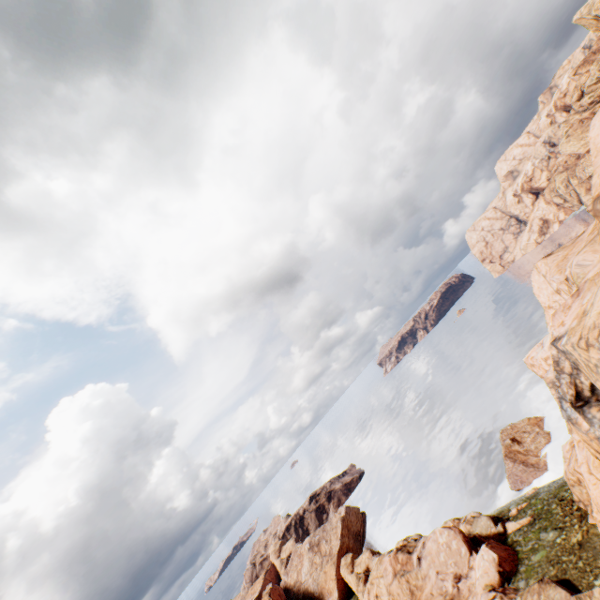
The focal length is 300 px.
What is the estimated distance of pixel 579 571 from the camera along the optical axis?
83.4 ft

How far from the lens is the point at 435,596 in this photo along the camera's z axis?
33875 millimetres

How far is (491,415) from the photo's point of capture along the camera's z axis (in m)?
65.6

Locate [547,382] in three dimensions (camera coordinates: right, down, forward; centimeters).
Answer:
(1787, 593, 2170)

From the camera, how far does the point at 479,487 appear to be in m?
52.1

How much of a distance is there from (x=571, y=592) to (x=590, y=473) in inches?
368

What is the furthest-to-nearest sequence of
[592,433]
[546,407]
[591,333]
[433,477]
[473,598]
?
[433,477] → [546,407] → [473,598] → [592,433] → [591,333]

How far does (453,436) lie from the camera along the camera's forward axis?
73500 millimetres

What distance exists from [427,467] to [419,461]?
20.6ft

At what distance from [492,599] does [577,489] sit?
45.2ft

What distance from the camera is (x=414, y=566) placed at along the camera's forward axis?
38.1 meters

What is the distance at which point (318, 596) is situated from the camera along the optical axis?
63.4m

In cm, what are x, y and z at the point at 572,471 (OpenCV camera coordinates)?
(2723, 1711, 3000)

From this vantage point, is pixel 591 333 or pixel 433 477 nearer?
pixel 591 333

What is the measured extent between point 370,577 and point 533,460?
2969 centimetres

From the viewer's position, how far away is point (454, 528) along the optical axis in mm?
38438

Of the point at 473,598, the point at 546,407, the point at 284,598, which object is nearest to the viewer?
the point at 473,598

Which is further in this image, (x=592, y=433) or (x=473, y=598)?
(x=473, y=598)

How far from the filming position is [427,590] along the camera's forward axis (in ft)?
115

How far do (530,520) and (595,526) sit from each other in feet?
31.5

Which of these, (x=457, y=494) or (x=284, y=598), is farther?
(x=284, y=598)

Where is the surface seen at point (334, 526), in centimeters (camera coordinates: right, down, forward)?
(871, 5764, 7638)

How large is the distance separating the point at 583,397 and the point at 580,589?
19.8m
